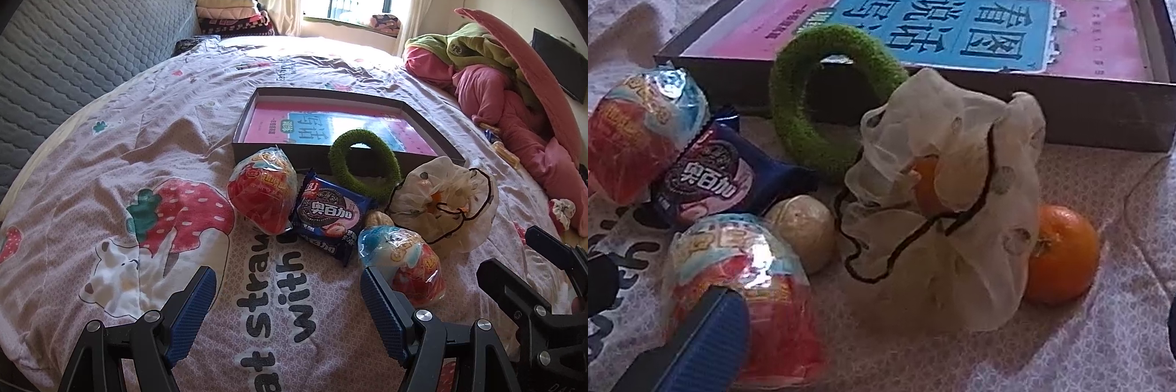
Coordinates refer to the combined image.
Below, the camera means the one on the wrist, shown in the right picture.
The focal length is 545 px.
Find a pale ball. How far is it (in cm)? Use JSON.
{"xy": [803, 220], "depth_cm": 20.7}
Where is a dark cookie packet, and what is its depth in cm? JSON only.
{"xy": [718, 179], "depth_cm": 22.0}
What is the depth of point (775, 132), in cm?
27.6
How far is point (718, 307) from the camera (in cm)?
9.7
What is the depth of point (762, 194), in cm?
21.5
